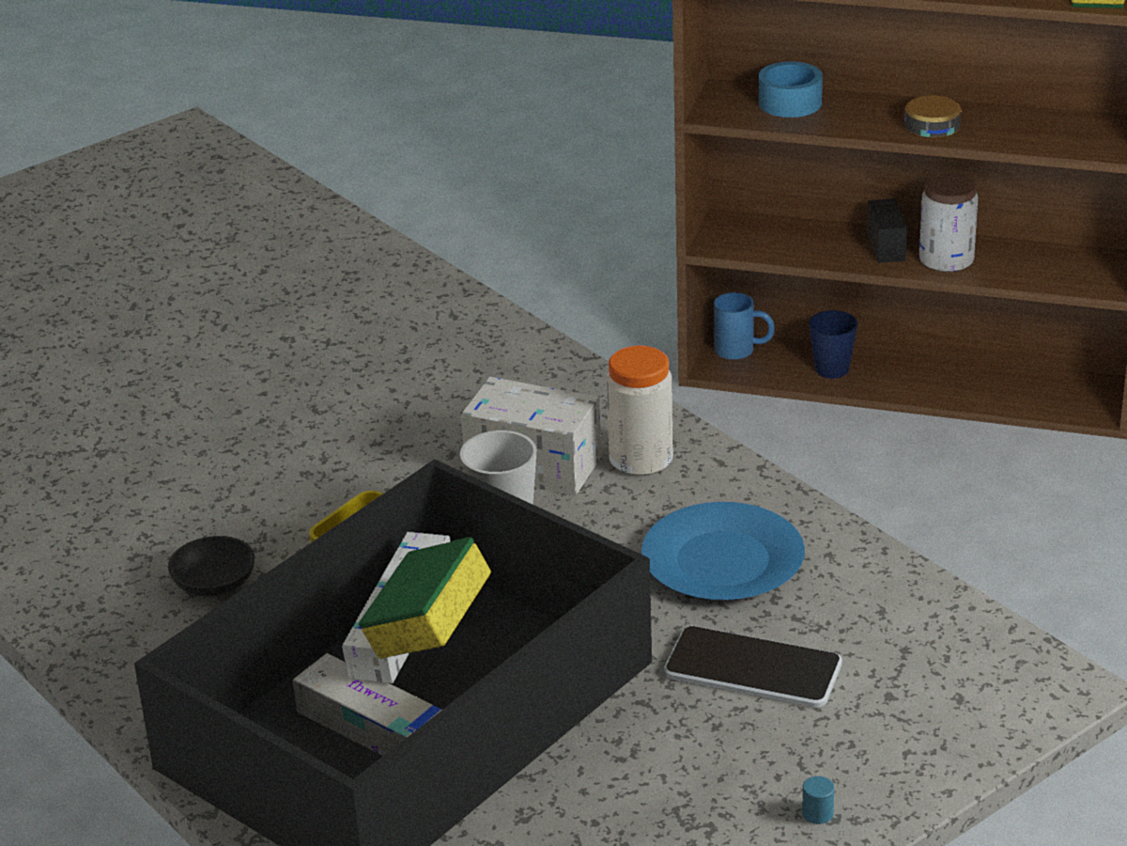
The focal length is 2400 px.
Prompt: Give the 3D distance separating the bowl at pixel (211, 565) and the jar at pixel (640, 410). Write numbers in words.
Response: forty-five centimetres

Prompt: What is the depth value of the jar at pixel (640, 410)? Write numbers in words.
Response: two hundred forty centimetres

Prompt: how far away is the sponge at pixel (424, 598) from the camera in this shot
Write numbers in words.
Response: two hundred six centimetres

Prompt: Tell me the distance between the camera and the box at pixel (546, 424). Write numbers in words.
Response: two hundred forty-one centimetres

Prompt: Say the depth of the bowl at pixel (211, 565). Write numbers in words.
Response: two hundred thirty-five centimetres

